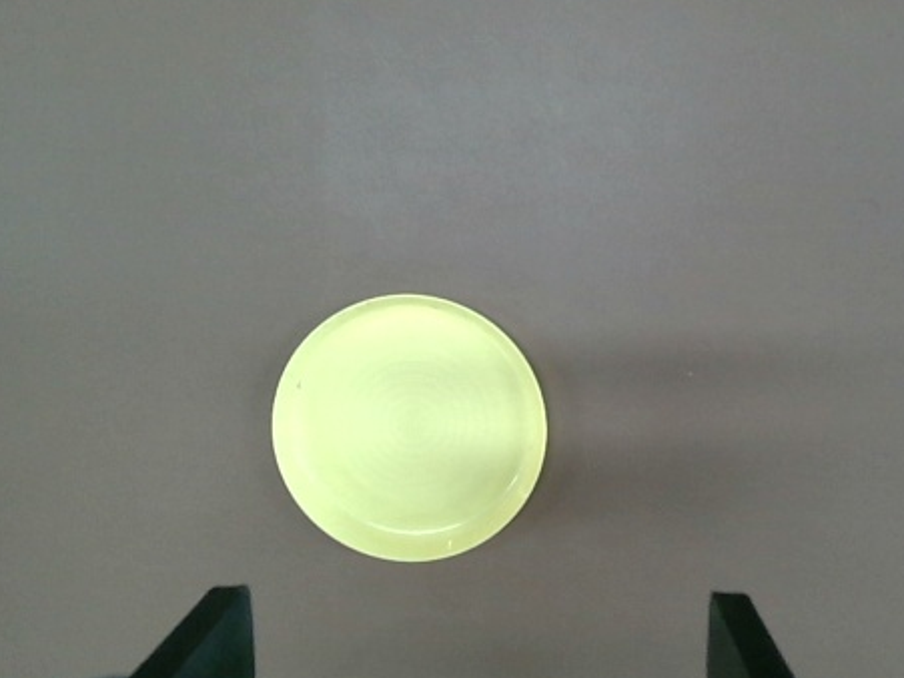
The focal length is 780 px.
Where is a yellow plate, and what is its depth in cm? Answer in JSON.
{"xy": [409, 414], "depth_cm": 53.7}
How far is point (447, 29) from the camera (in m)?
0.506
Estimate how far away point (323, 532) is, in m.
0.550
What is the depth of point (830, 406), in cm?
54.0
